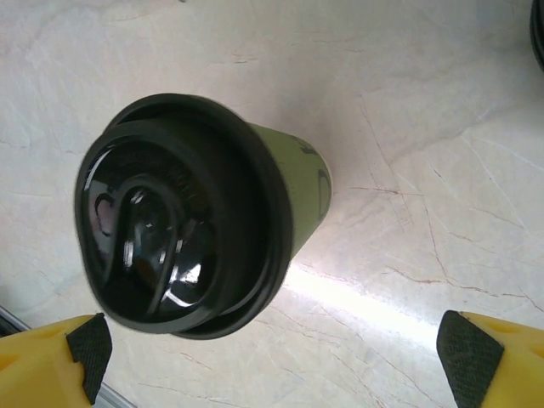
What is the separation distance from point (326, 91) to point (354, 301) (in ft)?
0.425

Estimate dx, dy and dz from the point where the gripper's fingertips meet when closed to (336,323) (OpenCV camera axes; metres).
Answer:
(0.043, 0.042, 0.125)

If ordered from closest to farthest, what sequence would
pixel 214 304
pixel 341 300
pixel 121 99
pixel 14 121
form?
1. pixel 214 304
2. pixel 341 300
3. pixel 121 99
4. pixel 14 121

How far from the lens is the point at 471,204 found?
0.565 ft

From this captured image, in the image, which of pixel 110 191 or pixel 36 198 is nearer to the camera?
pixel 110 191

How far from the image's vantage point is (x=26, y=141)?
33.2cm

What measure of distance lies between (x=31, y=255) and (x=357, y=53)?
38.6cm

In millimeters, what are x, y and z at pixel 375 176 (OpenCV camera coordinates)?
(61, -16, 191)

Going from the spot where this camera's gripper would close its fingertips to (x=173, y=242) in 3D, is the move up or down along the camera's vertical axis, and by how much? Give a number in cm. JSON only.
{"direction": "up", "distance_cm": 2.4}

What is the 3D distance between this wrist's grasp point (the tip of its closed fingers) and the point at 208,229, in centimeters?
3.4

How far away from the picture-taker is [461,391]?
0.083 metres

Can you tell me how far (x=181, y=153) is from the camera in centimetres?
9.7

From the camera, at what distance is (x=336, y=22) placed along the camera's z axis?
0.608 feet

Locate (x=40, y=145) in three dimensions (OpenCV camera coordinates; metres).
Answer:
(-0.223, -0.058, 0.324)

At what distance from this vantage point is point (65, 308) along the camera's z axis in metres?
0.354

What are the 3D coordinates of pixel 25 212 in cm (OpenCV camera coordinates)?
(-26.0, 0.7, 35.6)

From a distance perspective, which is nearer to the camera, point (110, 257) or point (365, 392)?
point (110, 257)

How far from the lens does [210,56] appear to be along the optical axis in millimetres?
224

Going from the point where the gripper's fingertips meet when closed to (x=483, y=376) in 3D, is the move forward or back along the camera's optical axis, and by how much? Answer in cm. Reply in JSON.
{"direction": "back", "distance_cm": 1.8}

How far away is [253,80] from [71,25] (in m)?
0.181

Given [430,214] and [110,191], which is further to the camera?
[430,214]

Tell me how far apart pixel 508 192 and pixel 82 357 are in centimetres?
19.0

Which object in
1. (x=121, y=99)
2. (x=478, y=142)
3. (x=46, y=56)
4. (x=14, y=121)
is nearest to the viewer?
(x=478, y=142)

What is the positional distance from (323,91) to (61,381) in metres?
0.179

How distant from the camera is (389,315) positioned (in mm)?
202

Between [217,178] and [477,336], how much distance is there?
7.5cm

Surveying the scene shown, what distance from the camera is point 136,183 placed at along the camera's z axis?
0.350 ft
